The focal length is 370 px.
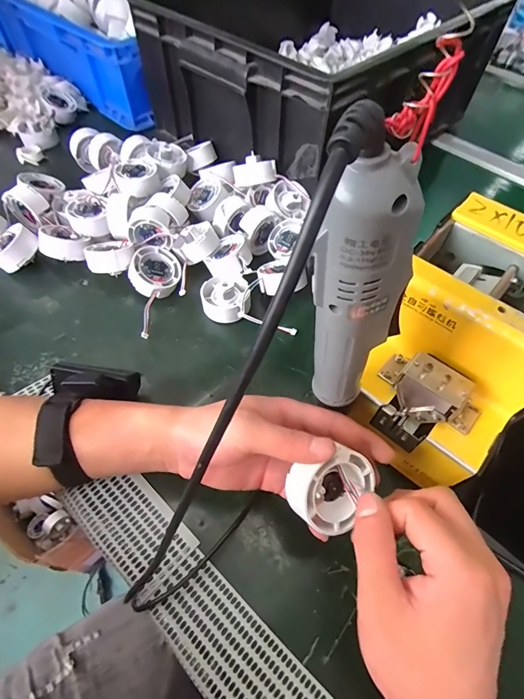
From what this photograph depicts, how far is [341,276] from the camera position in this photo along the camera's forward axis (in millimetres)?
156

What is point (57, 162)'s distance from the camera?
604 mm

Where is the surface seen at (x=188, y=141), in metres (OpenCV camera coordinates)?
(-0.110, -0.311, 0.565)

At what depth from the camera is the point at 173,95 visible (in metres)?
0.548

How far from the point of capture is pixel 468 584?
17.0 centimetres

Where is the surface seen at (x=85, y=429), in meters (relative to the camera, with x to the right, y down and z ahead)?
(-0.129, 0.058, 0.265)

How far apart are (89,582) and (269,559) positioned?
2.860 feet

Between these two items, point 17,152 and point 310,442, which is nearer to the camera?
point 310,442

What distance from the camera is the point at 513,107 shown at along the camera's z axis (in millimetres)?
865

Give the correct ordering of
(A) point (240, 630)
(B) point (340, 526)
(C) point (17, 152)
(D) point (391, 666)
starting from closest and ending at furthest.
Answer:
(D) point (391, 666)
(B) point (340, 526)
(A) point (240, 630)
(C) point (17, 152)

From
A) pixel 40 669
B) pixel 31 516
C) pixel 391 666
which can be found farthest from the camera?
pixel 31 516

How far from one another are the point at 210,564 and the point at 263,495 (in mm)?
66

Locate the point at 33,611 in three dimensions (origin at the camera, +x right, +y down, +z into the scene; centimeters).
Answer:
(-55.7, 63.8, 86.6)

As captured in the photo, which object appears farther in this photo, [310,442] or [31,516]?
[31,516]

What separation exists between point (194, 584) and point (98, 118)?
753 millimetres

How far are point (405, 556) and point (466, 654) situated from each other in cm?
5.4

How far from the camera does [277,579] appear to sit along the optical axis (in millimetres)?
272

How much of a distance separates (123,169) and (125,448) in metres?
0.383

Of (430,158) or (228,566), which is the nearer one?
(228,566)

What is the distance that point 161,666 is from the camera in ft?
1.238

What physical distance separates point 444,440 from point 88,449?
25.7cm

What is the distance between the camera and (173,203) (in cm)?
46.0

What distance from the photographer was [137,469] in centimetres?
27.2
